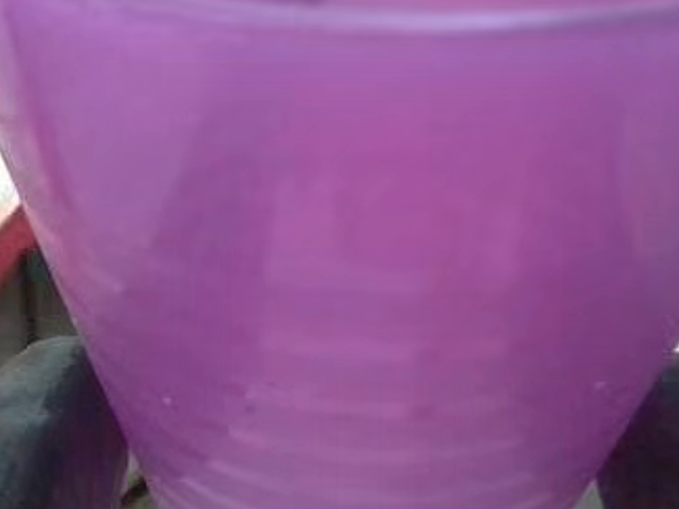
Point (364, 422) has a depth from the camera of 0.063 m.
The photo places point (537, 284) at a depth of 0.056 m.
distance from point (483, 278) to point (80, 462) is roughly 0.043 m
The distance between the lens and point (80, 462) is 0.075 m.
From the viewpoint of this photo, point (483, 278) is 0.054 m away.
The real-world distance between point (537, 284) and point (180, 459) is approximately 0.037 m.
In this image, the depth of point (38, 424) is roughly 0.072 m.
